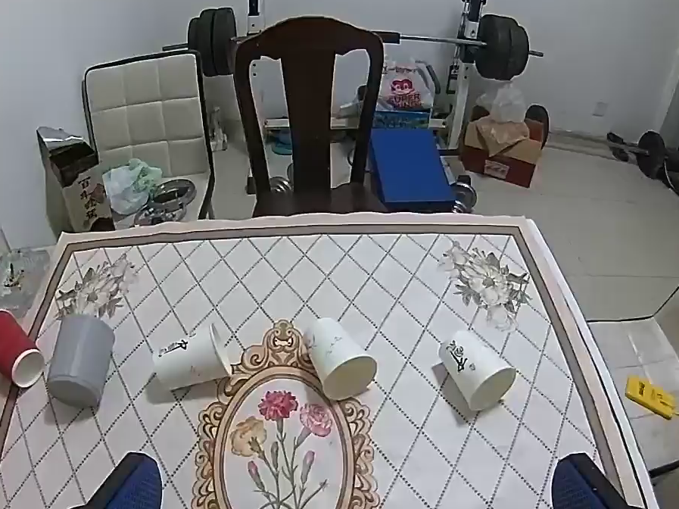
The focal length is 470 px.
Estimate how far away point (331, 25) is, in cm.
107.5
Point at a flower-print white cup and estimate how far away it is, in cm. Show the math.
Pixel: (475, 367)
Edges: (453, 336), (500, 399)
Size in the image = sqrt((500 - 453)^2 + (399 - 336)^2) = 79 px
Actual size: about 10.0 cm
Depth = focal length * actual size / size in the image = 470 * 10.0 / 79 = 59.5 cm
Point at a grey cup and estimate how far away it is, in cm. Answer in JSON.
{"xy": [80, 360], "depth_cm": 51.0}
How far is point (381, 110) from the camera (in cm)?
193.9
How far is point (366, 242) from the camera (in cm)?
76.4
